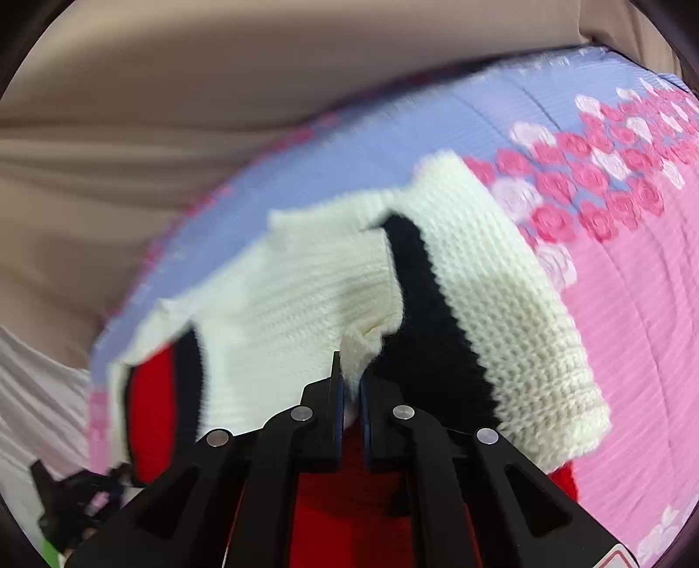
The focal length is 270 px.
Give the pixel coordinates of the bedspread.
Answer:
(633, 327)

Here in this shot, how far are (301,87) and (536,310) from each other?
12.55 inches

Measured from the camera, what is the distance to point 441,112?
204mm

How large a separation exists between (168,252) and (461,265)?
0.413m

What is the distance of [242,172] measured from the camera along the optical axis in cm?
34.5

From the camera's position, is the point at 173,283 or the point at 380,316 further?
the point at 173,283

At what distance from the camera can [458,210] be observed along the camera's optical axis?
0.428 feet

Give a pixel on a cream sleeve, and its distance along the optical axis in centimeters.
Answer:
(524, 314), 9.8 centimeters

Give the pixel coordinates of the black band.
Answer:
(419, 306)

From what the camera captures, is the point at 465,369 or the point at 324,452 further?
the point at 465,369

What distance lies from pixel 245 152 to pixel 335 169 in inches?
7.62

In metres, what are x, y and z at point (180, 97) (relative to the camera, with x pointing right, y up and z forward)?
(-0.194, 0.222, 0.201)

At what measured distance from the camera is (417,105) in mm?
224

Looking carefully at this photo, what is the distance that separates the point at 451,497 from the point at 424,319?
8.2 centimetres

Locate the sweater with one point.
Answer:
(306, 284)

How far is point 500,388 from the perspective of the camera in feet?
0.295

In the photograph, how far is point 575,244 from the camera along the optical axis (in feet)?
0.382

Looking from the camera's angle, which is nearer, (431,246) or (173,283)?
(431,246)

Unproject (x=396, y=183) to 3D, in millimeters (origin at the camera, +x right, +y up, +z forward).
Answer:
(35, 83, 193)

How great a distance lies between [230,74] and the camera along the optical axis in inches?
7.71

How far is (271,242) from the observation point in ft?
0.693
